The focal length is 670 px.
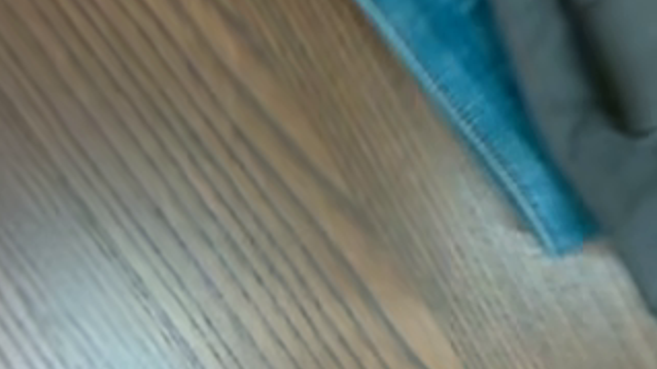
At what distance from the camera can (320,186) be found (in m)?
0.243

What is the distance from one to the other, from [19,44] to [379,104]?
0.400ft

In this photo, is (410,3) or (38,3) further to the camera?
(38,3)

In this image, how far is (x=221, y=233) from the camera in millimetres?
249

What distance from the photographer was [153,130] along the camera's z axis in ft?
0.809

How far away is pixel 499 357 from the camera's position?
244 millimetres

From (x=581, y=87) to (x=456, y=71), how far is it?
39mm

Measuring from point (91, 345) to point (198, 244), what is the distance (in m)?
0.054

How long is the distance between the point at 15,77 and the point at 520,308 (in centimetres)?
19.3

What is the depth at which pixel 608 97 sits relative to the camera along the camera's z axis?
0.187 m

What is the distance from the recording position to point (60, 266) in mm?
256

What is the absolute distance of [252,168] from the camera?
0.245 meters

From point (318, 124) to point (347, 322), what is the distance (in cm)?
7.3

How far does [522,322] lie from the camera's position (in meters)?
0.242

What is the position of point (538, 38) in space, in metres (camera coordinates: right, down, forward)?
(0.062, -0.043, 0.190)

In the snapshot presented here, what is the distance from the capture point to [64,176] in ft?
0.826

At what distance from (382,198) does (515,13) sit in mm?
83

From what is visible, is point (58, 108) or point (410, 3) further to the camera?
point (58, 108)

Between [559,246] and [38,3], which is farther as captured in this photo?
[38,3]

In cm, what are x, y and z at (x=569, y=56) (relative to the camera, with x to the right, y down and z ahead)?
(7.1, -3.8, 18.8)

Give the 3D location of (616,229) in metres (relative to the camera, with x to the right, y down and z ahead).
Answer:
(0.092, 0.014, 0.202)
